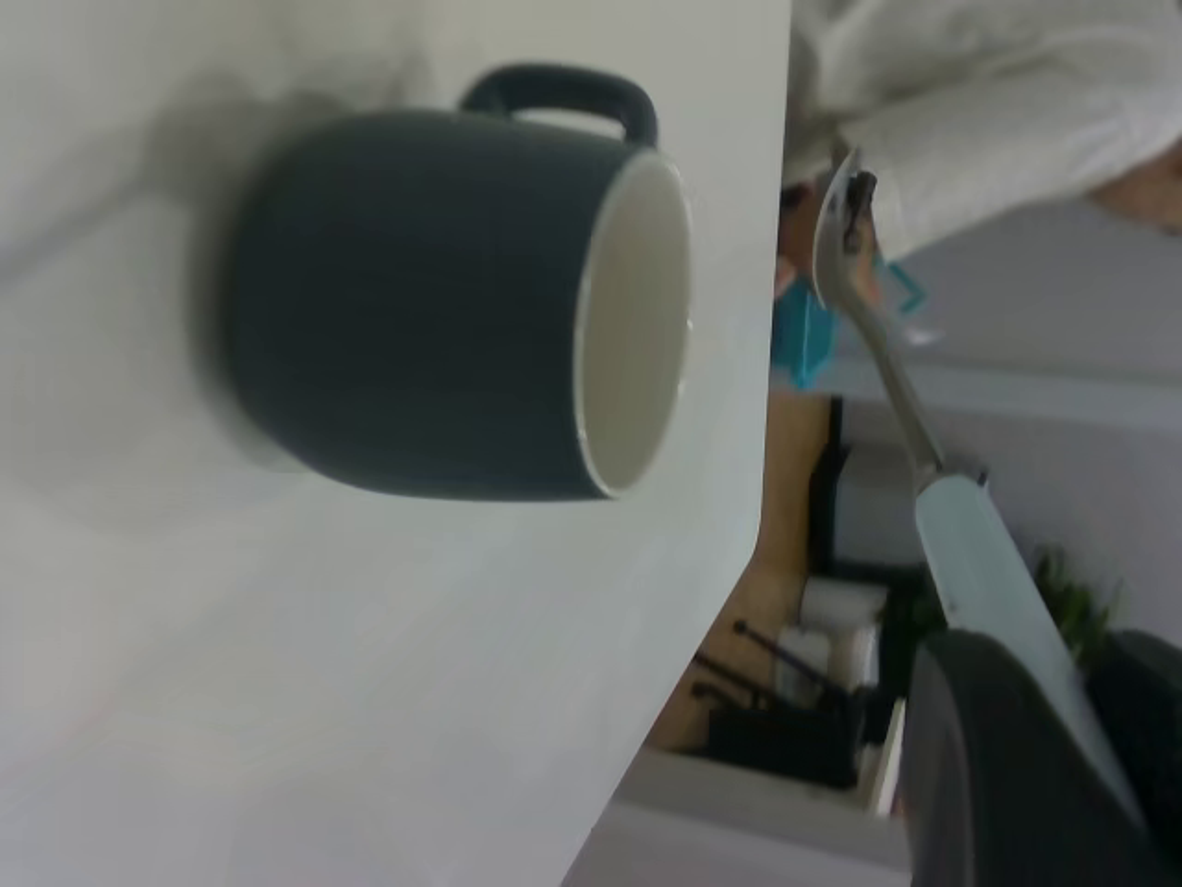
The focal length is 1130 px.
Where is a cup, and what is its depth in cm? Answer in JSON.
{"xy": [444, 305], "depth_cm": 23.8}
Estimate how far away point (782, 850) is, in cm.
196.5
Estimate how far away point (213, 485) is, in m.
0.27
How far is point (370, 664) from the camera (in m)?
0.35
